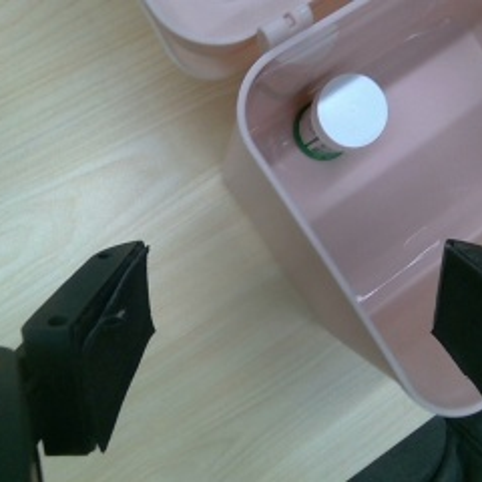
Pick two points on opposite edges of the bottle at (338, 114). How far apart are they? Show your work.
Actual size ~ 3.8 cm
Endpoints: (324, 85), (355, 148)
Apparent size = sqrt((355 - 324)**2 + (148 - 85)**2) = 70 px
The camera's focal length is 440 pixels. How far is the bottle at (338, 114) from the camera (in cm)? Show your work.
Depth = focal length * actual size / apparent size = 440 * 3.8 / 70 = 23.9 cm
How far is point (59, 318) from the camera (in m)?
0.07
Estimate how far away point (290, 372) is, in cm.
28.8
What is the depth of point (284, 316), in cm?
28.7
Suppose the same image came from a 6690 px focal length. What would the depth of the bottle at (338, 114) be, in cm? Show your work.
Depth = focal length * actual size / apparent size = 6690 * 3.8 / 70 = 363.2 cm
